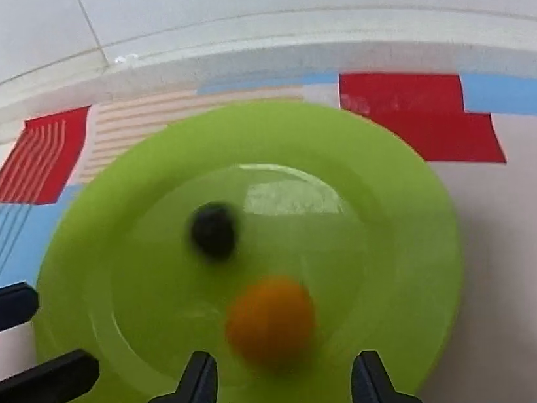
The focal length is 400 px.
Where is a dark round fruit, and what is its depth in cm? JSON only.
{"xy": [214, 232], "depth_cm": 19.3}
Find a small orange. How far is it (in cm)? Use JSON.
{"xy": [272, 316], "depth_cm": 14.6}
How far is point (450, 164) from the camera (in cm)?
22.2
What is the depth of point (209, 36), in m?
0.264
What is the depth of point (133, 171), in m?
0.235
